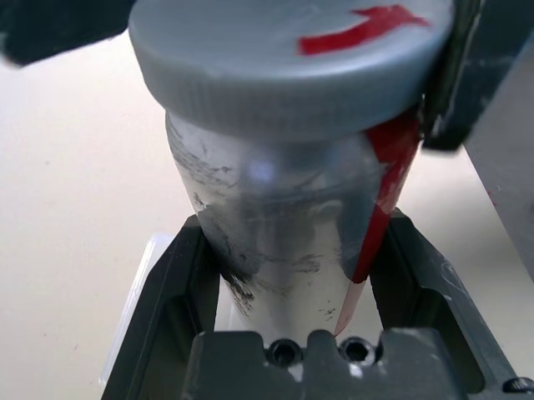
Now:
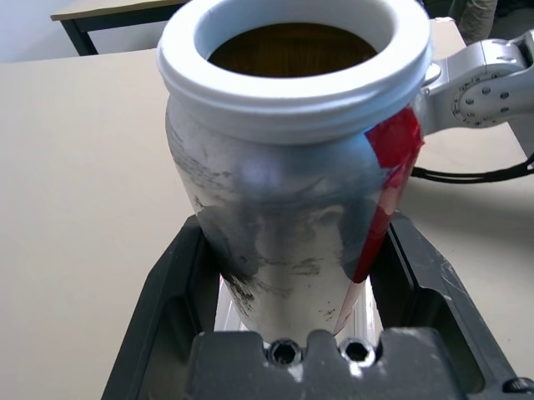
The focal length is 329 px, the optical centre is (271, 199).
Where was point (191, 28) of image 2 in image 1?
out of view
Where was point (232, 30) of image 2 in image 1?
out of view
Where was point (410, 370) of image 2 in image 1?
on the gripper
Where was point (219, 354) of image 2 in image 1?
on the gripper
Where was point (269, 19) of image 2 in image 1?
out of view
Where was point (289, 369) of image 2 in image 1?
on the gripper
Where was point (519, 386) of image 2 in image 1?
on the gripper
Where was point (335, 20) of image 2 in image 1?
out of view
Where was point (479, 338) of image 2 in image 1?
on the gripper
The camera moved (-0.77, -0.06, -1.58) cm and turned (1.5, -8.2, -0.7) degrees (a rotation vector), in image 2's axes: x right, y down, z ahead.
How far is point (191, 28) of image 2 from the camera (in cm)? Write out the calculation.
Same point in image 1: out of view, so can't triangulate
Estimated depth ≈ 6.8 cm
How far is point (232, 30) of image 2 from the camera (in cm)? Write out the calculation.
Same point in image 1: out of view, so can't triangulate
Estimated depth ≈ 8.0 cm
